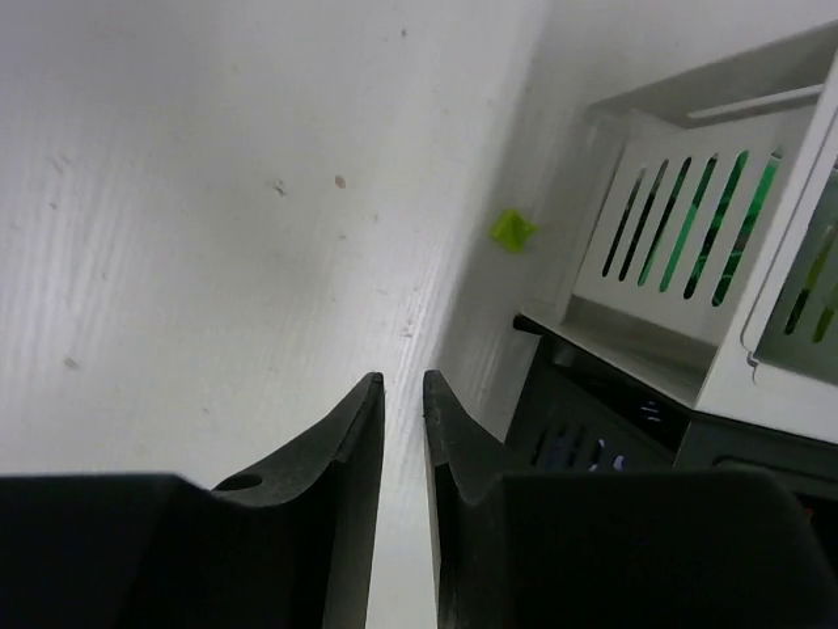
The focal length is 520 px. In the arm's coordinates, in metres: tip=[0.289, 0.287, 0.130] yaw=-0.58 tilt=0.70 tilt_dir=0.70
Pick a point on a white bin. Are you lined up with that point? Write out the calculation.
White bin: at (699, 282)
Going straight down, the gripper lands at: (359, 315)
Error right in the picture ≈ 0.096 m
Error up in the picture ≈ 0.026 m
Picture right, in the arm's axes = (cos(yaw), sin(yaw)) = (cos(-0.58), sin(-0.58)) = (0.836, -0.548)
Picture up, in the arm's axes = (-sin(yaw), cos(yaw)) = (0.548, 0.836)
Move = error right × picture right + error up × picture up = 0.096 × (0.836, -0.548) + 0.026 × (0.548, 0.836) = (0.095, -0.031) m
New position = tip + move = (0.289, 0.287) + (0.095, -0.031) = (0.384, 0.256) m
Distance to move = √(0.095² + (-0.031)²) = 0.100 m
Lined up (within 0.02 m)? 0.100 ≥ 0.02, so no
